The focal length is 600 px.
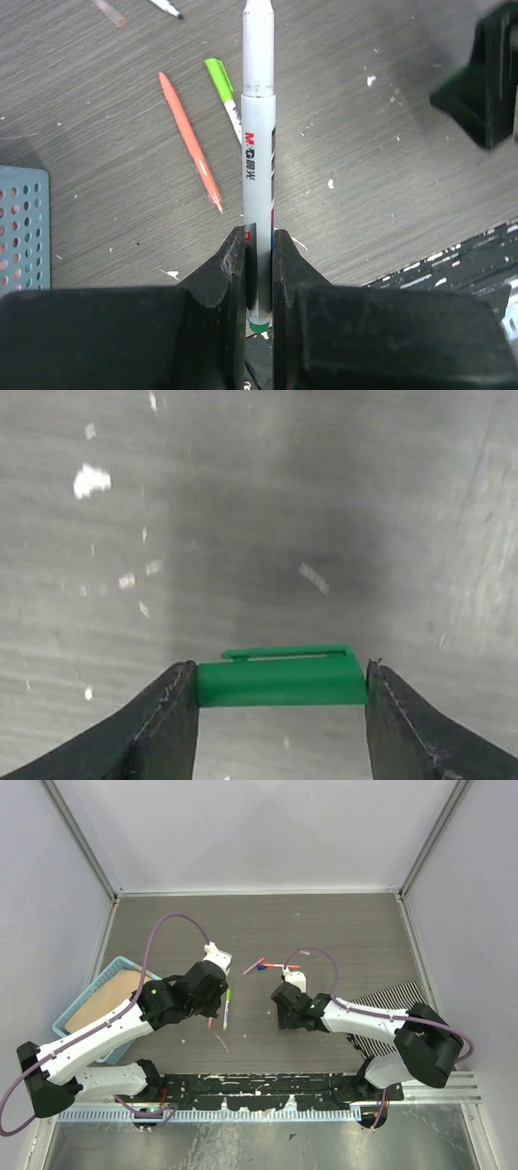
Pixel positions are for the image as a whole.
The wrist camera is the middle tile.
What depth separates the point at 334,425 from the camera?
14.9 cm

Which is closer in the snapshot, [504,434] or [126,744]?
[126,744]

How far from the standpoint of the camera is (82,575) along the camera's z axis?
0.169 m

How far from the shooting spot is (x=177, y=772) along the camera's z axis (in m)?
0.119

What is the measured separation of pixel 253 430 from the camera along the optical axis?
15.2 centimetres

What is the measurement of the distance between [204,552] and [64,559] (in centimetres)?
4.0

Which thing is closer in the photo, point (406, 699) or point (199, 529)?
point (406, 699)

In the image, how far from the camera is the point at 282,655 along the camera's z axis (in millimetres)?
159

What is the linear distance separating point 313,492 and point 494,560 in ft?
0.167

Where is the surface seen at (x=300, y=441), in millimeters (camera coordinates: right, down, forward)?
(11, -36, 151)

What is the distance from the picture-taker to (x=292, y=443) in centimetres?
15.1

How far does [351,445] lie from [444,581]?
0.043 meters

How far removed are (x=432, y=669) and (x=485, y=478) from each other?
5.4 centimetres

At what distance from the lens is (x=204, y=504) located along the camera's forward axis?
0.159m

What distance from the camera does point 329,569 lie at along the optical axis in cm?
15.9

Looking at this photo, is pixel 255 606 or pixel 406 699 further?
pixel 255 606

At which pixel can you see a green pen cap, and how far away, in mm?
[276,682], 130 mm

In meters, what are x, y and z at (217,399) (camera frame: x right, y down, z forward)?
(-0.010, -0.046, 0.151)
